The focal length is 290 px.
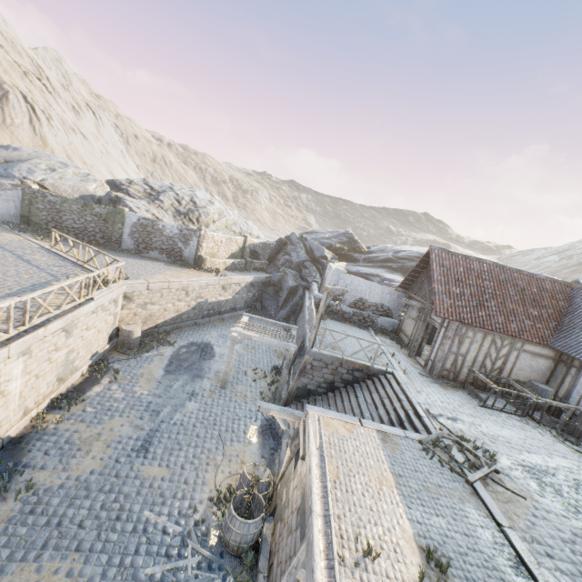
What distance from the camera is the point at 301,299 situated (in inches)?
1053

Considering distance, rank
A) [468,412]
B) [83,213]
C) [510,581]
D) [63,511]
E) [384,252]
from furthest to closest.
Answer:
[384,252] > [83,213] > [468,412] > [63,511] > [510,581]

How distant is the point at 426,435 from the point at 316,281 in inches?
699

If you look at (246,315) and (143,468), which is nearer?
(143,468)

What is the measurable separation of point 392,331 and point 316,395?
8.13m

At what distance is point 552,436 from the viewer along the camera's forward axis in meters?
11.1

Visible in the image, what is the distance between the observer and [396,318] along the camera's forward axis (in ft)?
64.4

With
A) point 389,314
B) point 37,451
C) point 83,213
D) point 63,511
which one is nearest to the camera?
point 63,511

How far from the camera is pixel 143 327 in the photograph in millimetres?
17078

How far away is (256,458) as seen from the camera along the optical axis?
10.6 meters

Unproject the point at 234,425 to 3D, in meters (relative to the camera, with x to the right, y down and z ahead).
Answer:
(-2.35, 5.54, 12.02)

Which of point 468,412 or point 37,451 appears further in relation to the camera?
point 468,412

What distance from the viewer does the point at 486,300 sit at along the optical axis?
14000 mm

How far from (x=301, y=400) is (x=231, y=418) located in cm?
339

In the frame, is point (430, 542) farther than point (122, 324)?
No

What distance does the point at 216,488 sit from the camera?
8.88 m

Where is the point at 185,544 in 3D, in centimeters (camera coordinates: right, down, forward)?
(-267, 644, 740)

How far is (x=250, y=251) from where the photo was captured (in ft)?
98.3

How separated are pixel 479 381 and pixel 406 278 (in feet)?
22.1

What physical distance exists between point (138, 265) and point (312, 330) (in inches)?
528

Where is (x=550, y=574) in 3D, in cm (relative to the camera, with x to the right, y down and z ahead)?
(497, 542, 557)

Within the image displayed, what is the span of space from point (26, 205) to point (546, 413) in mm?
33587

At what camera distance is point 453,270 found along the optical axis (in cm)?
1479
